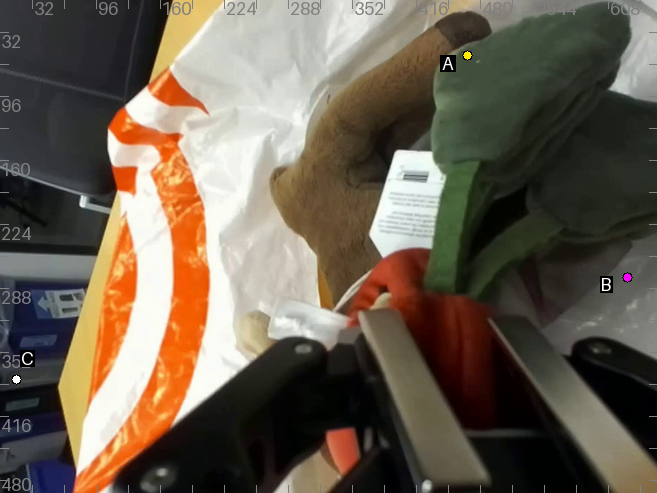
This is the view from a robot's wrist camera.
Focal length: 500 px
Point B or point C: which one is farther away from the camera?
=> point C
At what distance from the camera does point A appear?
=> approximately 149 millimeters
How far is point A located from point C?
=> approximately 4382 millimeters
